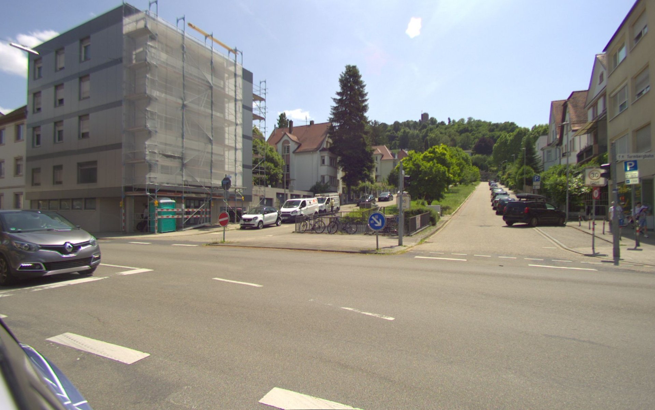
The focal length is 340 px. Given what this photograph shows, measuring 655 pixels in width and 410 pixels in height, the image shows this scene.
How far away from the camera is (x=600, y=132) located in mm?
30531

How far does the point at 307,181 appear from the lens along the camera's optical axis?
53764mm

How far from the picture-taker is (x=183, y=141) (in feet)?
77.1

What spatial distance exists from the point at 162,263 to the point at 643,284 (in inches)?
437

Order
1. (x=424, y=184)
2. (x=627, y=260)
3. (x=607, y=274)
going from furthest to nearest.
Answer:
1. (x=424, y=184)
2. (x=627, y=260)
3. (x=607, y=274)

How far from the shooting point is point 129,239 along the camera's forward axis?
63.7 ft

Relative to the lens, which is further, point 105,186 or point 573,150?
point 573,150

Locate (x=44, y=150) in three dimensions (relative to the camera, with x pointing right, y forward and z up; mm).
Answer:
(-22020, 26980, 4080)

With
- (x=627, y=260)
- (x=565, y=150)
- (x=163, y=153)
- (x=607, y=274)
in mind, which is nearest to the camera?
(x=607, y=274)

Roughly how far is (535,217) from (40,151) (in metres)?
36.7

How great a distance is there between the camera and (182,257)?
10.9 metres

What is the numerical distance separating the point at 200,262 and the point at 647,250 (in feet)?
48.3

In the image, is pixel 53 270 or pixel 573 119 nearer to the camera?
pixel 53 270

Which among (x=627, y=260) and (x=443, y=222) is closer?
(x=627, y=260)

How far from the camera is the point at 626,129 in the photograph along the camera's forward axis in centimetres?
2022

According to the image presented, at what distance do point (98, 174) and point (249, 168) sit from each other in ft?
41.5

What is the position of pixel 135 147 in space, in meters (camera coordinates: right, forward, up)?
(-11.64, 21.23, 3.40)

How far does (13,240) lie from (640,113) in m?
26.9

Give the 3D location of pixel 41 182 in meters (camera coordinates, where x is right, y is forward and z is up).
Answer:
(-22.43, 27.17, 1.62)

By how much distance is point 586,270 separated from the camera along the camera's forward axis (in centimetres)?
829

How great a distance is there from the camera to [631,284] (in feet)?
21.2

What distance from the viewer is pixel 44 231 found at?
800 cm

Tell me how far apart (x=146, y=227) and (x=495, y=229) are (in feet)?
74.0
